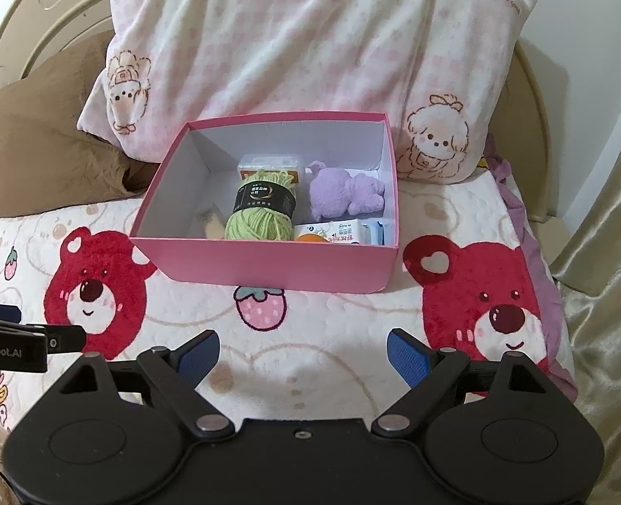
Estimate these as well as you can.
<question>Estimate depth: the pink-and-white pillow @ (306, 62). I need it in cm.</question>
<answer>35.4cm</answer>
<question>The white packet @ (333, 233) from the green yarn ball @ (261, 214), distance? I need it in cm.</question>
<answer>8.5cm</answer>
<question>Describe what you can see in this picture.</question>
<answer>An open box holding several small items sits on a bed with a bear-patterned cover, in front of pillows. Black gripper fingers with blue pads reach in from the bottom of the view, and part of another dark device shows at the left edge.</answer>
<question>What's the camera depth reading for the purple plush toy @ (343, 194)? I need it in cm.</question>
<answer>38.8cm</answer>
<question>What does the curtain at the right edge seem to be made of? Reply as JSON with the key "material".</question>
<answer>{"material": "fabric"}</answer>
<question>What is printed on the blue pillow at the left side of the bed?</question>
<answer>The pillow at the left is brown, not blue, and no print is visible on it.</answer>
